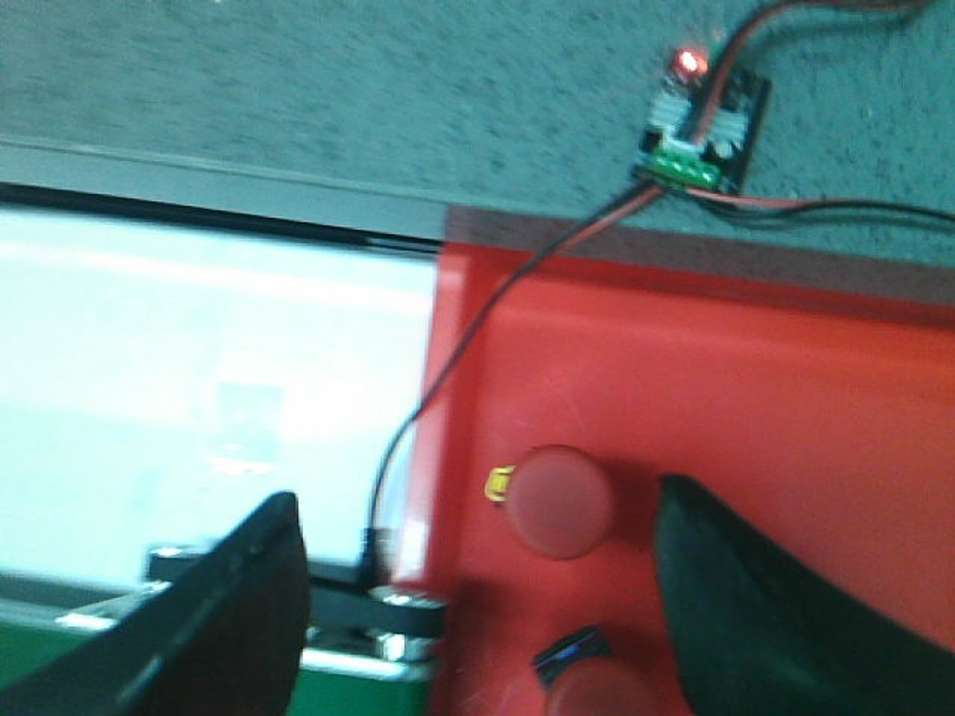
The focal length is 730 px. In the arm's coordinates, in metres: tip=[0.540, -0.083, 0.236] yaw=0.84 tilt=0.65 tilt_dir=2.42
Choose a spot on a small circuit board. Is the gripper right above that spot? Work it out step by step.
Small circuit board: pixel (702, 129)
Spot straight below the gripper: (494, 554)
Offset right in the picture: about 0.070 m
Offset up in the picture: about 0.127 m
Picture right, in the arm's axes = (cos(yaw), sin(yaw)) = (cos(0.84), sin(0.84)) = (0.667, 0.745)
Picture up, in the arm's axes = (-sin(yaw), cos(yaw)) = (-0.745, 0.667)
Move = offset right * picture right + offset up * picture up = 0.070 * (0.667, 0.745) + 0.127 * (-0.745, 0.667) = (-0.048, 0.137) m
Target = tip + move = (0.540, -0.083) + (-0.048, 0.137) = (0.492, 0.054) m
Distance to move = sqrt((-0.048)^2 + 0.137^2) = 0.145 m
Lined up (within 0.02 m)? 0.145 >= 0.02, so no
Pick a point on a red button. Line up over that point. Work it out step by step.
Red button: pixel (560, 500)
Spot straight below the gripper: (494, 554)
Offset right in the picture: about 0.022 m
Offset up in the picture: about 0.016 m
Picture right, in the arm's axes = (cos(yaw), sin(yaw)) = (cos(0.84), sin(0.84)) = (0.667, 0.745)
Picture up, in the arm's axes = (-sin(yaw), cos(yaw)) = (-0.745, 0.667)
Move = offset right * picture right + offset up * picture up = 0.022 * (0.667, 0.745) + 0.016 * (-0.745, 0.667) = (0.003, 0.027) m
Target = tip + move = (0.540, -0.083) + (0.003, 0.027) = (0.543, -0.056) m
Distance to move = sqrt(0.003^2 + 0.027^2) = 0.027 m
Lined up before the move (within 0.02 m)? 0.027 >= 0.02, so no
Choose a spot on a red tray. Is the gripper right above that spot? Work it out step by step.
Red tray: pixel (718, 404)
Spot straight below the gripper: (494, 554)
Offset right in the picture: about 0.100 m
Offset up in the picture: about 0.061 m
Picture right, in the arm's axes = (cos(yaw), sin(yaw)) = (cos(0.84), sin(0.84)) = (0.667, 0.745)
Picture up, in the arm's axes = (-sin(yaw), cos(yaw)) = (-0.745, 0.667)
Move = offset right * picture right + offset up * picture up = 0.100 * (0.667, 0.745) + 0.061 * (-0.745, 0.667) = (0.021, 0.115) m
Target = tip + move = (0.540, -0.083) + (0.021, 0.115) = (0.561, 0.032) m
Distance to move = sqrt(0.021^2 + 0.115^2) = 0.117 m
Lined up (within 0.02 m)? 0.117 >= 0.02, so no
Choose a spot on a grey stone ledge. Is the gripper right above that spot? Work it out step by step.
Grey stone ledge: pixel (299, 75)
Spot straight below the gripper: (494, 554)
Offset right in the picture: about -0.063 m
Offset up in the picture: about 0.162 m
Picture right, in the arm's axes = (cos(yaw), sin(yaw)) = (cos(0.84), sin(0.84)) = (0.667, 0.745)
Picture up, in the arm's axes = (-sin(yaw), cos(yaw)) = (-0.745, 0.667)
Move = offset right * picture right + offset up * picture up = -0.063 * (0.667, 0.745) + 0.162 * (-0.745, 0.667) = (-0.163, 0.061) m
Target = tip + move = (0.540, -0.083) + (-0.163, 0.061) = (0.377, -0.022) m
Distance to move = sqrt((-0.163)^2 + 0.061^2) = 0.174 m
Lined up (within 0.02 m)? 0.174 >= 0.02, so no
